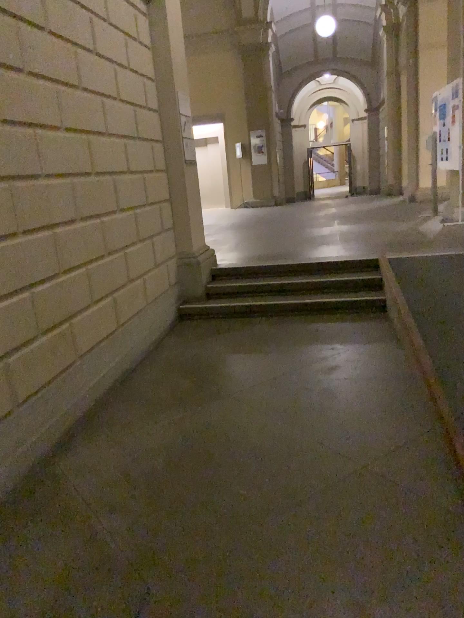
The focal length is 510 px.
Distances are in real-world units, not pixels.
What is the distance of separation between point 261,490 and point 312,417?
739 millimetres

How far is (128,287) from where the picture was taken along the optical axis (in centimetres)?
403

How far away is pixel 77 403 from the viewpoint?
123 inches

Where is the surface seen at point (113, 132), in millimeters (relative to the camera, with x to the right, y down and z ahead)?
(-886, -1281, 3871)

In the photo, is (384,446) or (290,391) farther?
(290,391)

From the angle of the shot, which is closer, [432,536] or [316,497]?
[432,536]

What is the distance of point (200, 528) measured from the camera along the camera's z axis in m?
2.10

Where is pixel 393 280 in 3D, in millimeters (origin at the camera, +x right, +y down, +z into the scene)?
(1442, -196, 4535)

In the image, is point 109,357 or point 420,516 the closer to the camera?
point 420,516

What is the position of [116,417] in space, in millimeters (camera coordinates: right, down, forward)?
(-715, 719, 3188)

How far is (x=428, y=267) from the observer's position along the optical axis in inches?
190

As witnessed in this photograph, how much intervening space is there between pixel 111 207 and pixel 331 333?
82.0 inches

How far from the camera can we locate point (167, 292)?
4965mm

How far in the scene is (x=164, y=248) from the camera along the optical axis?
196 inches

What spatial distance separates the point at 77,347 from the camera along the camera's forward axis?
318 centimetres

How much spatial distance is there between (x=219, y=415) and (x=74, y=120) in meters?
2.07

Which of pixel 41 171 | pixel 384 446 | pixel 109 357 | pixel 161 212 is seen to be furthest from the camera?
pixel 161 212

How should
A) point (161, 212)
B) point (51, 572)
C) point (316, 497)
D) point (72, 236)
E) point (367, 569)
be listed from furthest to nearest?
point (161, 212) → point (72, 236) → point (316, 497) → point (51, 572) → point (367, 569)

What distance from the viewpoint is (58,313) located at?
296 centimetres

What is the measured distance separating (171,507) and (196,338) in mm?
2411

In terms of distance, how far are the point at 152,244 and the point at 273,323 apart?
4.38 feet

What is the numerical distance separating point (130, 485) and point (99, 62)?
292 centimetres

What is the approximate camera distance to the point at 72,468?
2.64 metres
